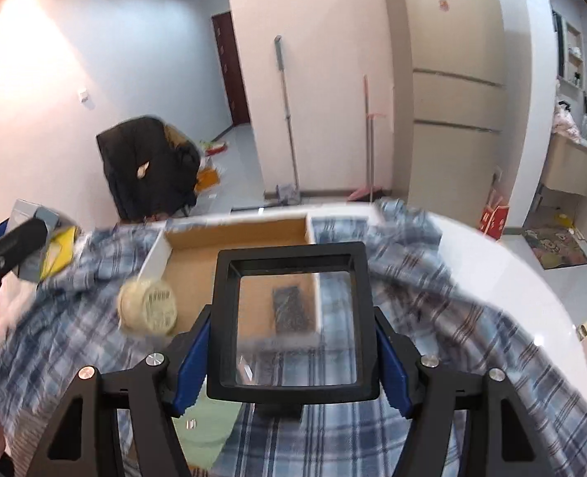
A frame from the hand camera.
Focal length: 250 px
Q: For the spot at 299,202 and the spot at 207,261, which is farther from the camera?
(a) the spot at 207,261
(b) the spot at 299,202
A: (b) the spot at 299,202
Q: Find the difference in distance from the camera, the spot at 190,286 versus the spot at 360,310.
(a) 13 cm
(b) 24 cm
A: (b) 24 cm
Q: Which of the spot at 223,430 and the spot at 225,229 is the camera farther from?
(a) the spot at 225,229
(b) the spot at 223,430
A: (a) the spot at 225,229
